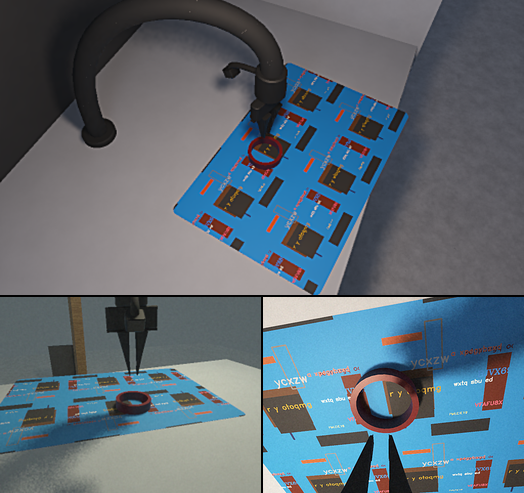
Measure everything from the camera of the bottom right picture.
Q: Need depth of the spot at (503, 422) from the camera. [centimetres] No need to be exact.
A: roughly 26 cm
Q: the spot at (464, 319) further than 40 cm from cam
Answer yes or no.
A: no
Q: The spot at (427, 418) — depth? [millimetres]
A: roughly 257 mm
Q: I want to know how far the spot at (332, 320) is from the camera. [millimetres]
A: roughly 194 mm
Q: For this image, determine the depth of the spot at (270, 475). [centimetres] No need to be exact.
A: roughly 34 cm
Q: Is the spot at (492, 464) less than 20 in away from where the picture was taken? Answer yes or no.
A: yes
